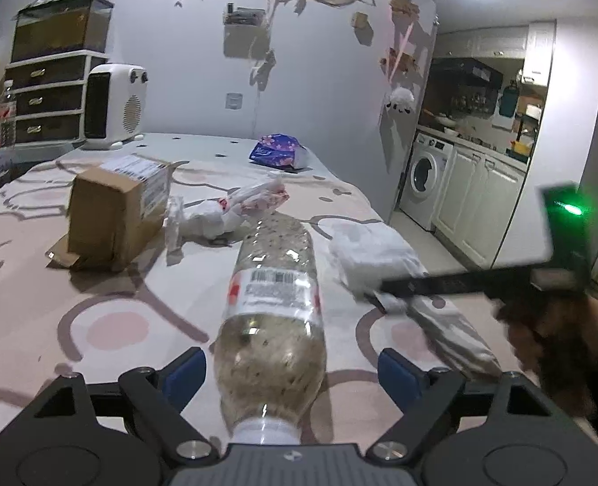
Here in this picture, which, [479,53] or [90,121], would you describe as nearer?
[90,121]

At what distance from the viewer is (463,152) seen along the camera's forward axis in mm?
2427

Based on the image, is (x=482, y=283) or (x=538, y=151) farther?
(x=538, y=151)

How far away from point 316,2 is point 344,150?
57.4 centimetres

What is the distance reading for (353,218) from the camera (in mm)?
522

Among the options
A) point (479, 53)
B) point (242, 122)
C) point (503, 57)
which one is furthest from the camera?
point (479, 53)

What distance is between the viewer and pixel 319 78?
1074 mm

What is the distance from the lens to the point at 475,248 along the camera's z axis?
88.22 inches

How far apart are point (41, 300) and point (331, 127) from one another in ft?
3.626

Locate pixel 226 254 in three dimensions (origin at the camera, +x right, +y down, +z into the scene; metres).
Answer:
(-0.078, 0.011, 0.354)

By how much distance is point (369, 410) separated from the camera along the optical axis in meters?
0.194

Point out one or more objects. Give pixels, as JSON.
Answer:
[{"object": "table", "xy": [3, 307]}, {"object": "bottle", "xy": [273, 302]}]

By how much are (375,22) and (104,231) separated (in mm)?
1172

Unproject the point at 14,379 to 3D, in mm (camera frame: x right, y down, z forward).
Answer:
(-190, 85, 145)

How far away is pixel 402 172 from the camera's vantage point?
4.209ft

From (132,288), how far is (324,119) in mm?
1034

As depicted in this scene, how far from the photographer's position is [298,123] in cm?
114.0

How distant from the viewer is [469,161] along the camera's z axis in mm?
2352
